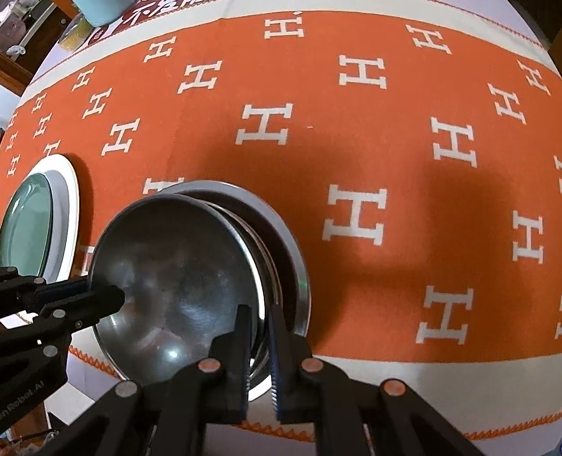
**Question:** Which is more close to camera, the surface at (55, 135) or the surface at (32, 260)?
**Answer:** The surface at (32, 260).

**Question:** Work out how much farther the surface at (81, 365) lies from the camera than the surface at (54, 347) does.
**Answer:** Roughly 136 millimeters.

**Question:** Let me know whether the surface at (234, 80) is farther from the camera than 200 millimeters.
**Answer:** Yes.

**Question:** Range to the surface at (91, 335)?
**Answer:** Roughly 217 millimeters.

**Question:** Is the surface at (188, 102) nearer than 500 millimeters to the camera or not?
**Answer:** Yes.

**Question:** If I drew a straight line from the surface at (54, 347) to the surface at (32, 260), how long would it be?
**Answer:** Roughly 277 millimeters.

